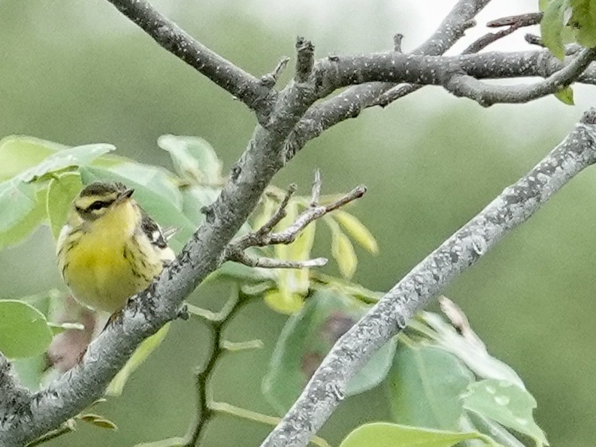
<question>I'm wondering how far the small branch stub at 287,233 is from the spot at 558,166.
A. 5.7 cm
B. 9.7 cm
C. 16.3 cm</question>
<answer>C.</answer>
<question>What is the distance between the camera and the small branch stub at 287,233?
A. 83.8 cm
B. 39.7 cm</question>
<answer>A.</answer>
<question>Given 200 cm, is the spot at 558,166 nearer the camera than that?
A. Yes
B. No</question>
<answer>A.</answer>
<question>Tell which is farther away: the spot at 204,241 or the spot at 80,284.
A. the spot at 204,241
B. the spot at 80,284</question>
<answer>B.</answer>
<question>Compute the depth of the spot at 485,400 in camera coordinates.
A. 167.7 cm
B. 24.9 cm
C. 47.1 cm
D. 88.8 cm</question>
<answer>D.</answer>
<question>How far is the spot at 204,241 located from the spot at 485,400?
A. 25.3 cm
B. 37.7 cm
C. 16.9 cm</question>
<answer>C.</answer>
